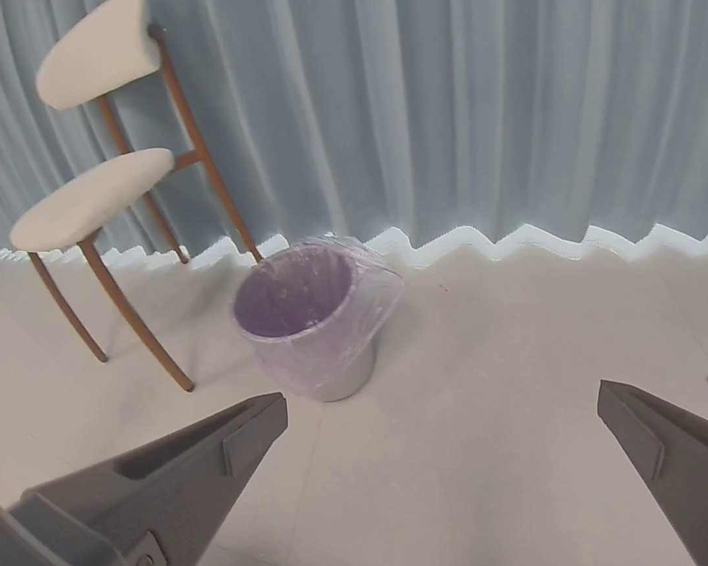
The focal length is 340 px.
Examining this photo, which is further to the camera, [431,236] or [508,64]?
[431,236]

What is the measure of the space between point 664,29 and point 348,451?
1.016 metres

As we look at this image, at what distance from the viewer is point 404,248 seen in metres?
0.939

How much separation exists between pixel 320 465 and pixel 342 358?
0.190 metres

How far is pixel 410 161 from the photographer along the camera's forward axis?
2.453 ft

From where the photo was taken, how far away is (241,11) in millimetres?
607

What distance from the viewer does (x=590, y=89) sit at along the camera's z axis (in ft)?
1.673

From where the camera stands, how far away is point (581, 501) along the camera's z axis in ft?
1.355

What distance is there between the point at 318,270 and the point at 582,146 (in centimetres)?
65.5

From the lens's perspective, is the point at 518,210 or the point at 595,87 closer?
the point at 595,87

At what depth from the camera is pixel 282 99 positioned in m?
0.777

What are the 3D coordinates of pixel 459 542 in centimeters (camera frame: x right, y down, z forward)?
(13.2, 39.5, 43.2)

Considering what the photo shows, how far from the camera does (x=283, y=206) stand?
0.953 metres

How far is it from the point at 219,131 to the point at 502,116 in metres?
0.667

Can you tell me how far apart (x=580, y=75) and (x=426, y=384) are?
0.705 metres

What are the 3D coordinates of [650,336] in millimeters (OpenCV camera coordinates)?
(634, 145, 558)

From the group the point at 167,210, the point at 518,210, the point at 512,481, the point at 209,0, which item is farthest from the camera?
the point at 167,210

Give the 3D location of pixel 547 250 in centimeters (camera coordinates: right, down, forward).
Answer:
(52.2, -7.8, 81.5)

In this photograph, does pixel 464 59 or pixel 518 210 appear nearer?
pixel 464 59

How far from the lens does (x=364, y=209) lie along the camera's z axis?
921 mm

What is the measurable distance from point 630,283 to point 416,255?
57.7cm

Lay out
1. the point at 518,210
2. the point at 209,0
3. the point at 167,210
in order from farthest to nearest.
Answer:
the point at 167,210 > the point at 518,210 > the point at 209,0

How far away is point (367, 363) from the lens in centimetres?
65.2
